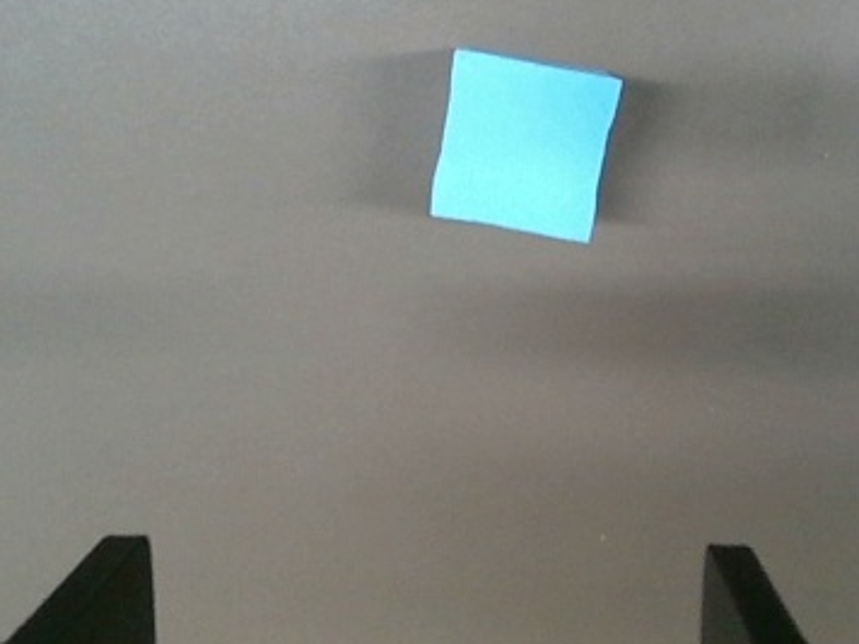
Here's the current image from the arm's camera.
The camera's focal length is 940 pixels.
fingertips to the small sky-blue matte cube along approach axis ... 17.6 centimeters
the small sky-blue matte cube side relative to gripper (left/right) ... Right
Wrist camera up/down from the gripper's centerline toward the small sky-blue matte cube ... Up
